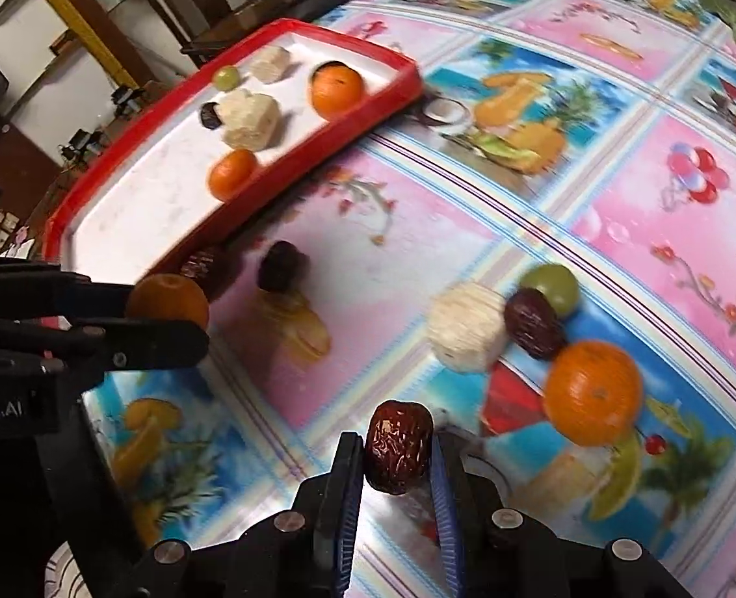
[INFO] camera depth of the point at (545, 325): 0.12 m
[INFO] distance the point at (333, 143) to the point at (545, 325): 0.15 m
[INFO] nearer item, the point at (486, 505) vs the point at (203, 478): the point at (486, 505)
[INFO] the point at (400, 349) camera range: 0.17 m
[INFO] the point at (299, 408) depth: 0.17 m
[INFO] camera range to the point at (480, 119): 0.22 m
[INFO] 3D distance between the point at (203, 478) and the point at (400, 349): 0.11 m
[INFO] the point at (299, 408) / the point at (486, 505) distance: 0.11 m
